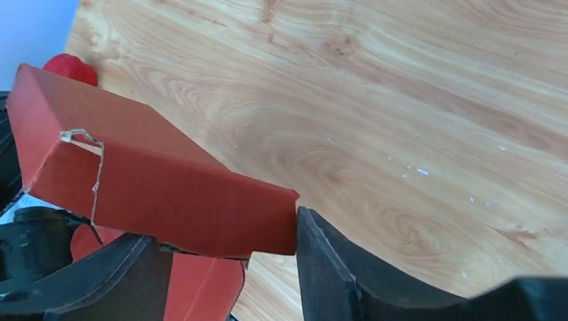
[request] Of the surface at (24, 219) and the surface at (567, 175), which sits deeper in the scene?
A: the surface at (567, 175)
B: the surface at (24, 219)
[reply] B: the surface at (24, 219)
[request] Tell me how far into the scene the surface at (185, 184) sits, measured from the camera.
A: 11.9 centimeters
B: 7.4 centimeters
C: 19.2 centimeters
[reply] A: 11.9 centimeters
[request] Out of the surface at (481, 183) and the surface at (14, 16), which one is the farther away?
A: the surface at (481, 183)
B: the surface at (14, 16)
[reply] B: the surface at (14, 16)
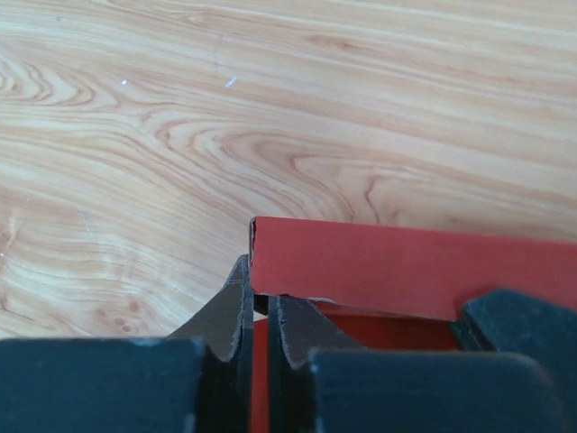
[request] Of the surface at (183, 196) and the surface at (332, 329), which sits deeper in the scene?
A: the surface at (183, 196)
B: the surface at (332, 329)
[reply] A: the surface at (183, 196)
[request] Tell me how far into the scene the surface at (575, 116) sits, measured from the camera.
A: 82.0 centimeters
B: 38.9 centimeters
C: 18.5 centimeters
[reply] C: 18.5 centimeters
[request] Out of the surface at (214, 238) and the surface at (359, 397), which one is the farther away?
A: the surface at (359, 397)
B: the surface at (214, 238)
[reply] B: the surface at (214, 238)
